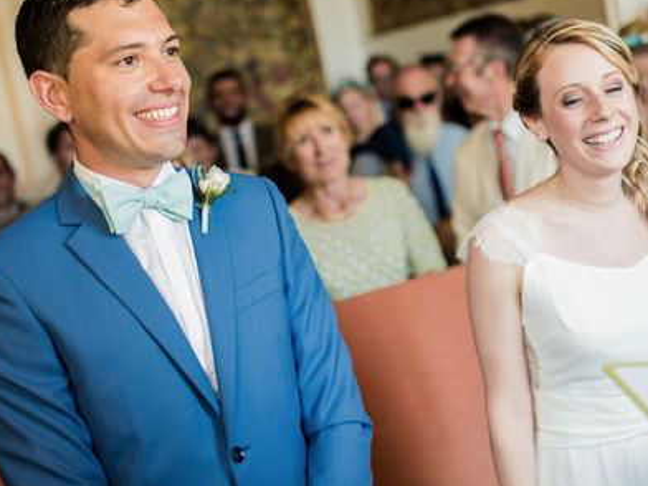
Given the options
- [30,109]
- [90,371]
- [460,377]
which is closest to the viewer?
[90,371]

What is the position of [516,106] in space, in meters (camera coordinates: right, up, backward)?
(0.45, 0.32, -2.63)

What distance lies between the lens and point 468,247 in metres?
2.55

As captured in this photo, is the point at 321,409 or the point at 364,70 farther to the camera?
the point at 364,70

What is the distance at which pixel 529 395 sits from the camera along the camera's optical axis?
2511 millimetres

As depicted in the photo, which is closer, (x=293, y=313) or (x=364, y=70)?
(x=293, y=313)

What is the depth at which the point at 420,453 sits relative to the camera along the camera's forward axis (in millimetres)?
3391

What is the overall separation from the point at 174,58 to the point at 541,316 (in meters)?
0.94

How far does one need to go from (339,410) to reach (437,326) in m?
1.11

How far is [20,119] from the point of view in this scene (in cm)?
1009

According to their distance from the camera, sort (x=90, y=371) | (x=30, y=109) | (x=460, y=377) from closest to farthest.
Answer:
1. (x=90, y=371)
2. (x=460, y=377)
3. (x=30, y=109)

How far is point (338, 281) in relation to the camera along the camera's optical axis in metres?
4.47

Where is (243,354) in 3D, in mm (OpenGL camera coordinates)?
(-157, -218, -2248)

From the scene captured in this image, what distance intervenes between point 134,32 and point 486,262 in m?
0.88

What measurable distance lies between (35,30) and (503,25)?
8.75ft

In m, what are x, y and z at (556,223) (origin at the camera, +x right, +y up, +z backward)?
(0.52, 0.04, -2.54)

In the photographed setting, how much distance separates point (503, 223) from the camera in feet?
8.22

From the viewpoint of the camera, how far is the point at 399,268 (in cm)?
447

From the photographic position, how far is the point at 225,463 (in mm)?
2245

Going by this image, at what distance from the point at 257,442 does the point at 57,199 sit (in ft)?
2.05

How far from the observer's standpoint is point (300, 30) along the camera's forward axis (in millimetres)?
11265

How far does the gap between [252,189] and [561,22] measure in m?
0.79

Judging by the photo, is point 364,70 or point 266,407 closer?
point 266,407
